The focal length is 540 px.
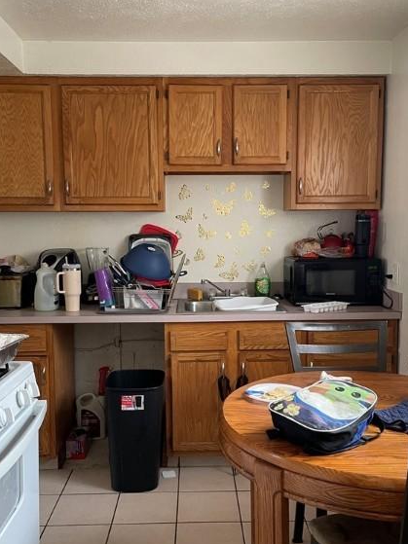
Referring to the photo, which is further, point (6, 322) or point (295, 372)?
point (6, 322)

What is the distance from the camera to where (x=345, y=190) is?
128 inches

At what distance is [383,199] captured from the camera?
10.7 ft

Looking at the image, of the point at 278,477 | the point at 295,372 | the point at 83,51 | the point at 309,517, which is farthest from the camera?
the point at 83,51

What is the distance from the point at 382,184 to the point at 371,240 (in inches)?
13.8

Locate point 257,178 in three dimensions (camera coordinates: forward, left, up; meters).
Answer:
(3.52, -0.35, 0.61)

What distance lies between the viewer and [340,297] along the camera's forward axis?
3209 mm

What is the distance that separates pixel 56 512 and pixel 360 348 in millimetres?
1666

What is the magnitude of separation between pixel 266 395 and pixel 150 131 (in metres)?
1.92

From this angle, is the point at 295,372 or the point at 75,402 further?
the point at 75,402

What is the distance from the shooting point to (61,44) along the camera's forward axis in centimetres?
310

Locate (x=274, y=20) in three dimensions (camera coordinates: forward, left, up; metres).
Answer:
(2.80, -0.37, 1.31)

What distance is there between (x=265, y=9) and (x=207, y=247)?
1.48 metres

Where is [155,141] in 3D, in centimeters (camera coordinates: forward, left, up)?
(318, 29, 77)

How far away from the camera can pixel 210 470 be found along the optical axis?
10.1ft

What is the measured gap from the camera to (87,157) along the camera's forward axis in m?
3.19

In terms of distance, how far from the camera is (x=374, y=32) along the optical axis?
301 centimetres

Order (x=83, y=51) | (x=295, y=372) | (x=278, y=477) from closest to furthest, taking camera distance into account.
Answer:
(x=278, y=477) < (x=295, y=372) < (x=83, y=51)

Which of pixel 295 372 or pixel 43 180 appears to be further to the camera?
pixel 43 180

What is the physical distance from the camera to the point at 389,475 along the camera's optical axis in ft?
4.19

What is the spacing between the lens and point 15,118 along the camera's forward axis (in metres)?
3.16

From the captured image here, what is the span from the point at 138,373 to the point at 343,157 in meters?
1.78

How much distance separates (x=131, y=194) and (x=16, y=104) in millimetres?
848
